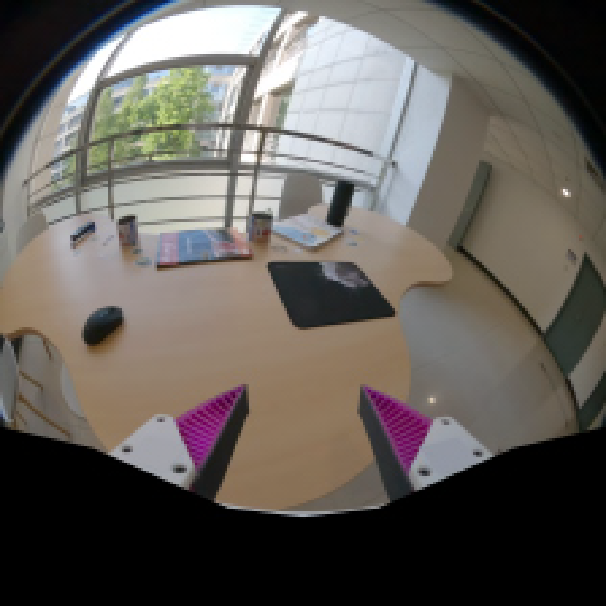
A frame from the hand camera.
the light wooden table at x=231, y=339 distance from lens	0.42 m
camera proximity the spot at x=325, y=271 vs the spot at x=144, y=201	the spot at x=325, y=271
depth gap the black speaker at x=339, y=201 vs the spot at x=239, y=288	0.40 m
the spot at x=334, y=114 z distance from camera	1.91 m
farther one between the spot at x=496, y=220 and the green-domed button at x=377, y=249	can't see any green-domed button
